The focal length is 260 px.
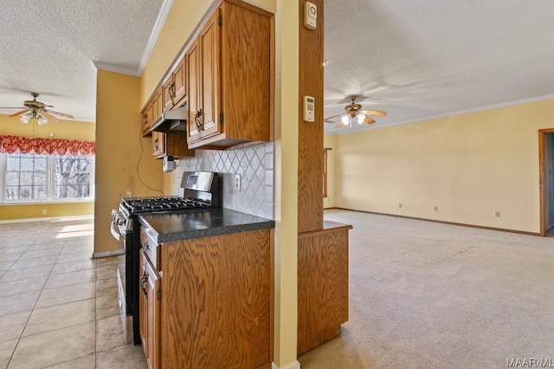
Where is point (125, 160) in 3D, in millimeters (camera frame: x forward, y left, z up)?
(3992, 2307, 366)

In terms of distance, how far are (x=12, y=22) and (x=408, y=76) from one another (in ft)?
16.1

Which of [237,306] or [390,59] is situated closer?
[237,306]

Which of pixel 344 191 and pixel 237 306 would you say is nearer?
pixel 237 306

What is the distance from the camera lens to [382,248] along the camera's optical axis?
4.08m

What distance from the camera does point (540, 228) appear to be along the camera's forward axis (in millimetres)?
4932

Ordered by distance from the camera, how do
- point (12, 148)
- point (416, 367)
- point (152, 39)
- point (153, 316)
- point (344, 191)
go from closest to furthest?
point (153, 316) → point (416, 367) → point (152, 39) → point (12, 148) → point (344, 191)

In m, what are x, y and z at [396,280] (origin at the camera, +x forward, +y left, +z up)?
(2.82, -1.30, -1.04)

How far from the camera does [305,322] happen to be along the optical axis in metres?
1.67

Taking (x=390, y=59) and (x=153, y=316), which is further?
(x=390, y=59)

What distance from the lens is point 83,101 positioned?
5.45m

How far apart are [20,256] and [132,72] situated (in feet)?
10.1

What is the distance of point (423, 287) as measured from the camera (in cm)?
264

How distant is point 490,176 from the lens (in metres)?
5.48

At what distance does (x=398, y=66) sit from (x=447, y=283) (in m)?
2.81

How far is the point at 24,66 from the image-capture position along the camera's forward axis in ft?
12.3

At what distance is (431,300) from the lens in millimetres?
2380

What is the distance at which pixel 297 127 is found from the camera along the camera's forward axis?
153 centimetres

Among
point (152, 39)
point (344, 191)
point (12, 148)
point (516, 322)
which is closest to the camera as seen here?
point (516, 322)

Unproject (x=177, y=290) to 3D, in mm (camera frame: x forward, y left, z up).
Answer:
(1240, 469, -501)

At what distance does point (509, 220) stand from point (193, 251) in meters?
6.51

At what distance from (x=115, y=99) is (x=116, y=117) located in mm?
280

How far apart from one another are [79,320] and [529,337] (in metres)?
3.35
